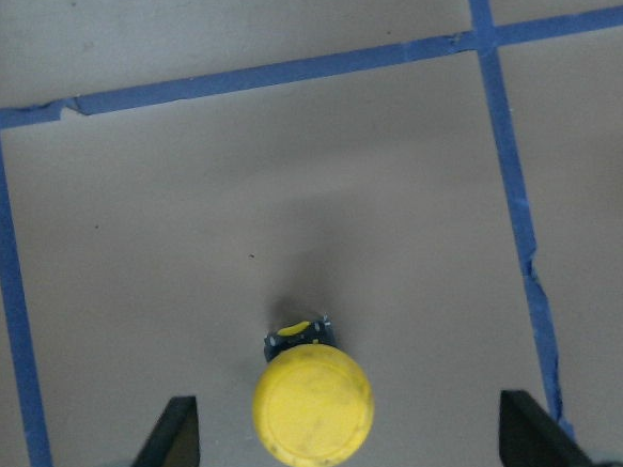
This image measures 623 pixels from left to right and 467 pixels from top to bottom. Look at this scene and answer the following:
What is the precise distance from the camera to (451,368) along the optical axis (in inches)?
9.15

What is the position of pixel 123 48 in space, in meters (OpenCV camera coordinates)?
(-0.090, -0.088, 0.235)

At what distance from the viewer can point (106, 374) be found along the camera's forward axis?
0.750ft

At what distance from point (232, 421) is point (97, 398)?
6.3 cm

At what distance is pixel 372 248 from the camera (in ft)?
0.77

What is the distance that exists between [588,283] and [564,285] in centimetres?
1.1

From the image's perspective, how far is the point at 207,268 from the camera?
23.2 cm

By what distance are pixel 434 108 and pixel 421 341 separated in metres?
0.11

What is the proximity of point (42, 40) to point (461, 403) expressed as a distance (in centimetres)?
26.2

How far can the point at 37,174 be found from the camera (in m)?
0.23

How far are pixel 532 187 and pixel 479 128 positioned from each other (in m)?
0.04

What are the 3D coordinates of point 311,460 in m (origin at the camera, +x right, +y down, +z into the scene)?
(0.000, 0.076, 0.167)

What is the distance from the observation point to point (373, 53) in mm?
238

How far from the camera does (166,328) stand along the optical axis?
0.755 feet

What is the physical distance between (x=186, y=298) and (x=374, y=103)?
0.420 feet

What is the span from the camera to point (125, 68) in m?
0.23

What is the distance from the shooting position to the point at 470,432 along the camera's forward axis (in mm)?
232

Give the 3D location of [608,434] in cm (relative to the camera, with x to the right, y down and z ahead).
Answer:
(13.9, 9.4, 23.3)
